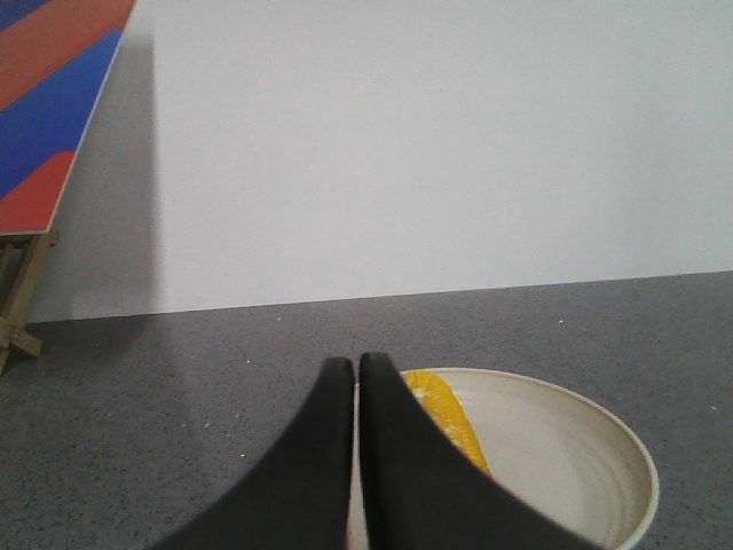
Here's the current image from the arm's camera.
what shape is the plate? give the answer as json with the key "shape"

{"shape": "round"}

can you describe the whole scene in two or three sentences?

a cream plate holding a yellow, bumpy object sits on a dark speckled counter, partly hidden by the black gripper fingers in front. behind the counter is a plain white wall. at the left edge there's a red and blue panel with a wooden piece beneath it.

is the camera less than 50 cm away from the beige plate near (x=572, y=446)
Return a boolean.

True

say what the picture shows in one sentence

a dark gripper reaches over a pale plate with a yellow, corn-like object on it, on a dark speckled surface.

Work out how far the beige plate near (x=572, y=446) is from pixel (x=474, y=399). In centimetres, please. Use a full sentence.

As the crow flies, the beige plate near (x=572, y=446) to pixel (x=474, y=399) is 7.0 cm.

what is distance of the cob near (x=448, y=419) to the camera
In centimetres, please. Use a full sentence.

Measured from the camera, the cob near (x=448, y=419) is 32.4 cm away.

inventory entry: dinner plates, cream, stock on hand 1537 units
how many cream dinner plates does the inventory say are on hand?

the inventory lists 1537 units on hand.

